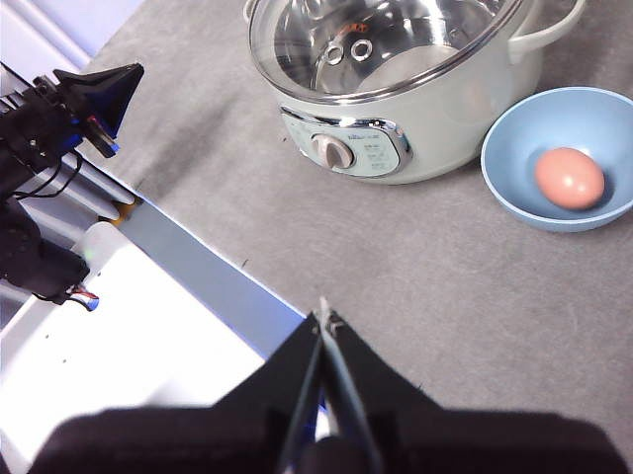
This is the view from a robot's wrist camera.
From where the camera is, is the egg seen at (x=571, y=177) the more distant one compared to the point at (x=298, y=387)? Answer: Yes.
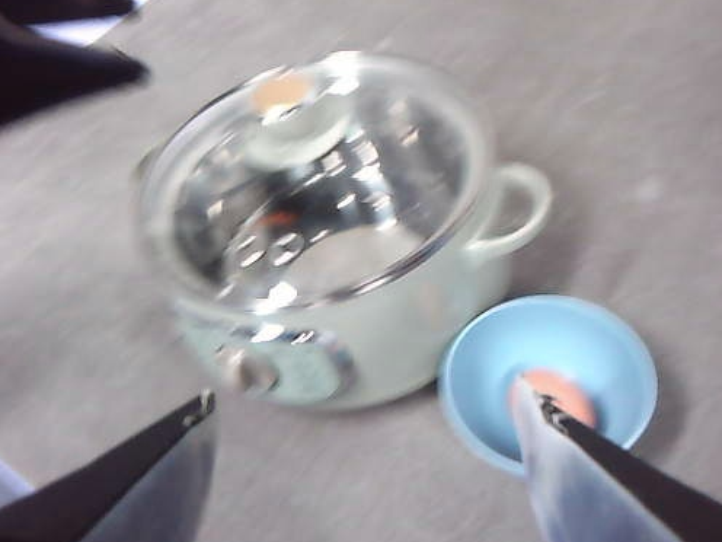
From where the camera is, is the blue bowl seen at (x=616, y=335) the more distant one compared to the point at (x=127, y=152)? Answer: No.
